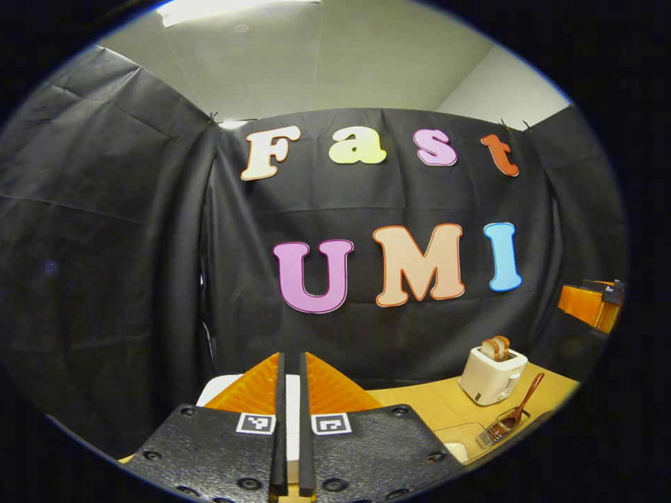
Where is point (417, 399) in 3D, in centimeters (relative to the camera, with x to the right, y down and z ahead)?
(27.5, 49.2, 49.8)

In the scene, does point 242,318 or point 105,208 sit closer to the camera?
point 105,208

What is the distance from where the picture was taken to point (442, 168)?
762 mm

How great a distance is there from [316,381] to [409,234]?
0.692 m

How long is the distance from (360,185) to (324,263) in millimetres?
348

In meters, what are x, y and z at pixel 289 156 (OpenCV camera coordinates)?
(-0.183, -0.466, 0.865)

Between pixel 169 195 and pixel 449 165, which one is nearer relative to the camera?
pixel 169 195

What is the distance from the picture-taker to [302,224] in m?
0.803

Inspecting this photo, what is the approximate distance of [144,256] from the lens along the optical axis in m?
0.471

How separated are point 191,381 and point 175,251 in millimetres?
570

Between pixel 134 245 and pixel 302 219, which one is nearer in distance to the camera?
pixel 134 245

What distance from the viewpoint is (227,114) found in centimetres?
92.7

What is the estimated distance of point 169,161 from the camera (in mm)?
572

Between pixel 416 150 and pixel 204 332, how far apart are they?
3.911 ft

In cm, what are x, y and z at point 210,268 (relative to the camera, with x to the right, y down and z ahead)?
(-48.2, 7.6, 76.6)

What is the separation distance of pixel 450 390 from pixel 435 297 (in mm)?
367

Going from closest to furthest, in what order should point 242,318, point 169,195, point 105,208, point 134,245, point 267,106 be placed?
point 105,208, point 134,245, point 169,195, point 242,318, point 267,106

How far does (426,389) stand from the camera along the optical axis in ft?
1.811

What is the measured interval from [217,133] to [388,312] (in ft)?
4.141

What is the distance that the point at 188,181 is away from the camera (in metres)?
0.715

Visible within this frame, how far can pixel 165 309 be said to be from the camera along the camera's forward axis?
552 millimetres

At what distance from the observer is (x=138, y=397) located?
0.300 meters

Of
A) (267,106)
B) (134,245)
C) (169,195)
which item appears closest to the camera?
(134,245)
